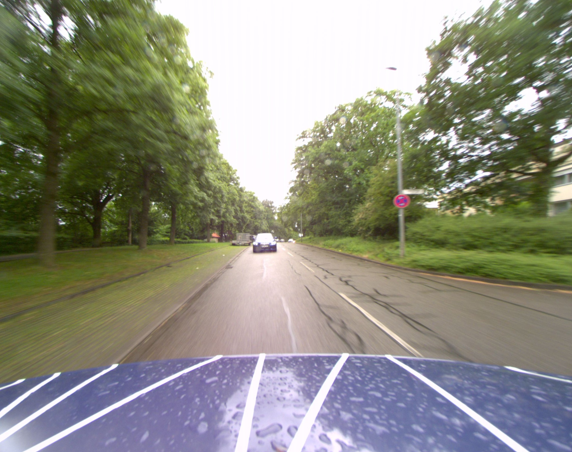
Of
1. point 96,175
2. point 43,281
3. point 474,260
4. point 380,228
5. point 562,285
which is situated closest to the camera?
point 43,281

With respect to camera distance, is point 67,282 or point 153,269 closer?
point 67,282

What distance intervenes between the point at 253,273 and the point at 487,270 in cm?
755

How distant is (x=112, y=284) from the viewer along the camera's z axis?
6.81m

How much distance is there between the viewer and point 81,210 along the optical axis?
76.1 ft

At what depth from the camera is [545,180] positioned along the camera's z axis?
11207 millimetres

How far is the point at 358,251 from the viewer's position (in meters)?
15.8

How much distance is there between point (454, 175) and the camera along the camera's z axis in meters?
14.1

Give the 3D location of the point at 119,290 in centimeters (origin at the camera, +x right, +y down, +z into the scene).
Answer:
(-476, 182, 656)

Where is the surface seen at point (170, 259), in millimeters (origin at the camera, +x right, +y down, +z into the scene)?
(-6273, 1803, 12698)

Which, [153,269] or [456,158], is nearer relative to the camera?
[153,269]

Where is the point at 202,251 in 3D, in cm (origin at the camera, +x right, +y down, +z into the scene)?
(-638, 196, 1808)

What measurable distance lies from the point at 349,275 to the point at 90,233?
31.6 meters

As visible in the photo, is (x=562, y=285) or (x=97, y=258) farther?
(x=97, y=258)

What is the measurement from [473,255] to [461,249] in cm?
60

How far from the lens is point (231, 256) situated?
16214 mm

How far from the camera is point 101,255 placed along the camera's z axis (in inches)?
435

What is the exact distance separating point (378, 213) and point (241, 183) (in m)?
36.3

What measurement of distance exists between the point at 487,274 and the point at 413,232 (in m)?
5.01

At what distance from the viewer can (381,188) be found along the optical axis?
15617 millimetres

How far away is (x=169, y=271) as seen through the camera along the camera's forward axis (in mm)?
9943

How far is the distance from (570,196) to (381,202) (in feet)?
68.4

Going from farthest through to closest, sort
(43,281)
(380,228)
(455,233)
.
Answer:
(380,228) → (455,233) → (43,281)
